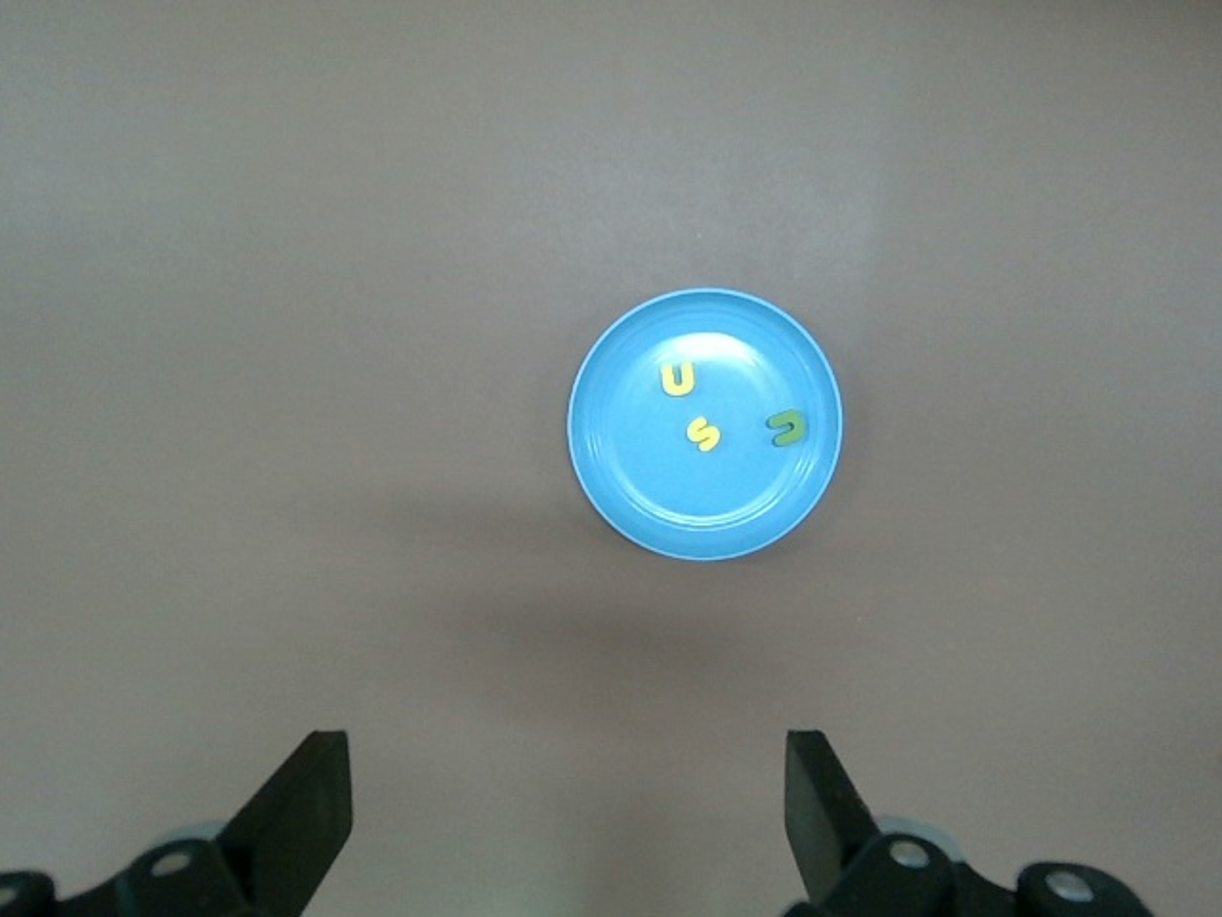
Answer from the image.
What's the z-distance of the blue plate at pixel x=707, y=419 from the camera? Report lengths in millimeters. 553 mm
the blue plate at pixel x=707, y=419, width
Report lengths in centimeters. 19.7 cm
